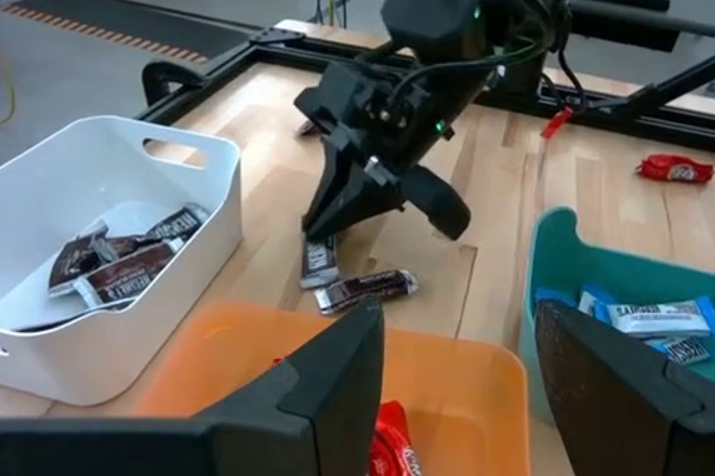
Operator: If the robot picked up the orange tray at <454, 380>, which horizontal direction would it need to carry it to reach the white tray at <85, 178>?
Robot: Left.
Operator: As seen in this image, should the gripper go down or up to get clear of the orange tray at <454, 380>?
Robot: Up.
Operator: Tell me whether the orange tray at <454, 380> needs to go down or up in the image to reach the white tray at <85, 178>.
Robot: Up.
